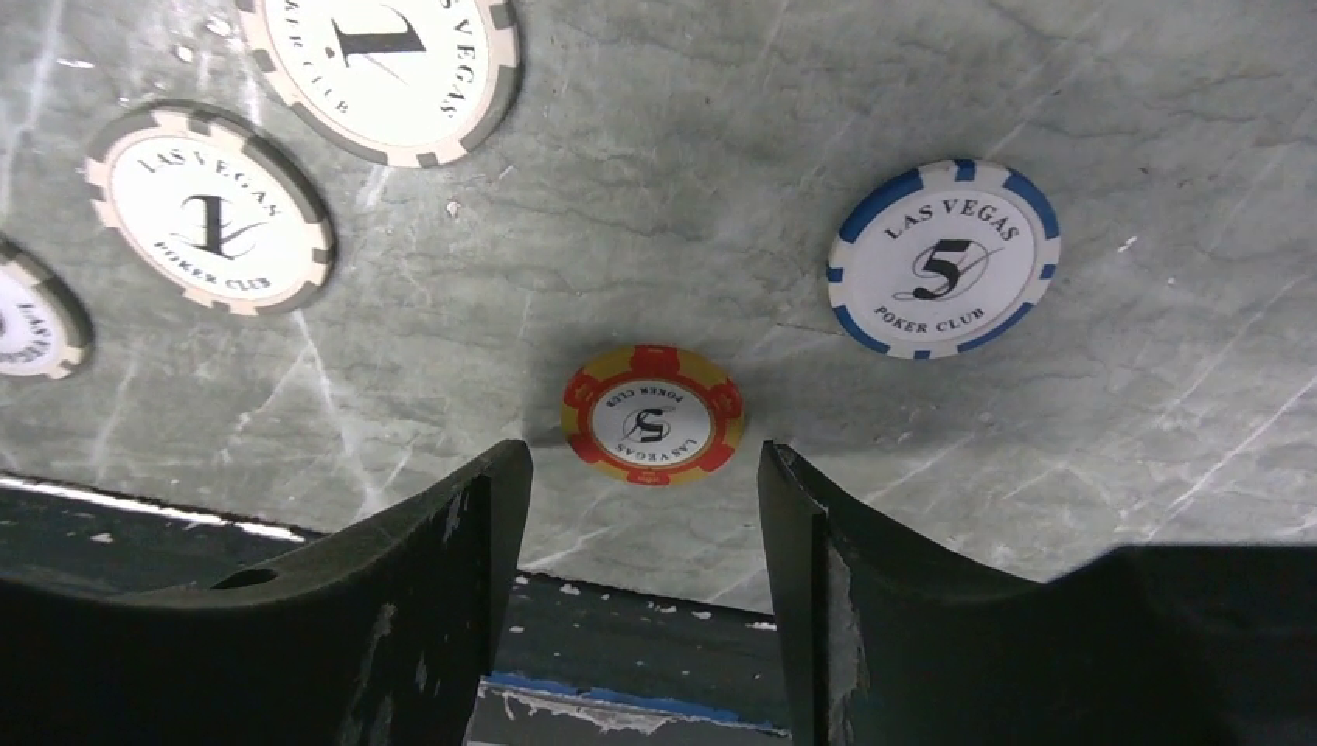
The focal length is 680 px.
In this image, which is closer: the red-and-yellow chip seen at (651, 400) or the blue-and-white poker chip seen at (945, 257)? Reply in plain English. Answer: Of the red-and-yellow chip seen at (651, 400) and the blue-and-white poker chip seen at (945, 257), the one in front from the camera's view is the blue-and-white poker chip.
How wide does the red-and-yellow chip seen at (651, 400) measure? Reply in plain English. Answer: The real width of the red-and-yellow chip seen at (651, 400) is roughly 3.9 cm.
